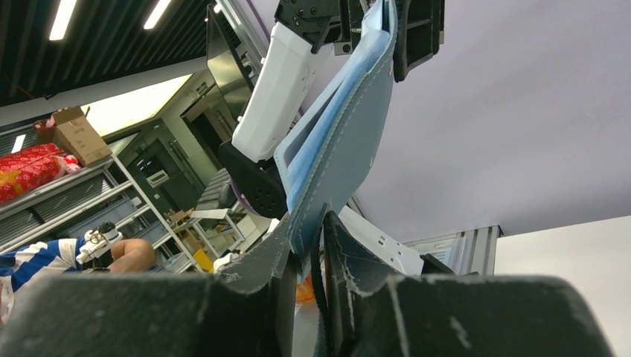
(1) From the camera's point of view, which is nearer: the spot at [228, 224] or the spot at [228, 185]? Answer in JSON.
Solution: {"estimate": "spot at [228, 185]"}
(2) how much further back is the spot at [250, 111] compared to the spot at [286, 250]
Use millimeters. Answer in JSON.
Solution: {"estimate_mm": 305}
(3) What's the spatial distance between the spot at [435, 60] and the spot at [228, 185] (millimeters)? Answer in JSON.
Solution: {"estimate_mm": 456}
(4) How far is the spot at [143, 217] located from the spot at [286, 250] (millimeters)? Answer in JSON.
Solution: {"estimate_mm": 3819}
